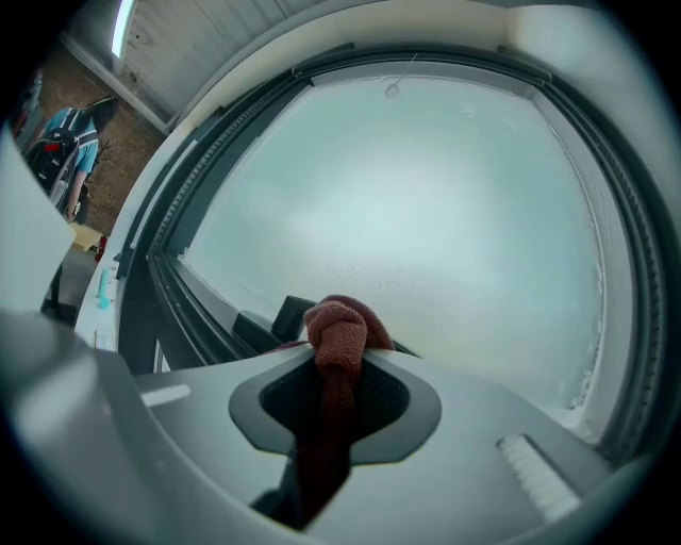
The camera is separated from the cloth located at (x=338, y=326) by 0.09 m.
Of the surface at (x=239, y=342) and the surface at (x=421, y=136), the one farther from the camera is the surface at (x=421, y=136).
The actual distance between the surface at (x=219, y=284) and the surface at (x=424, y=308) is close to 0.29 m.
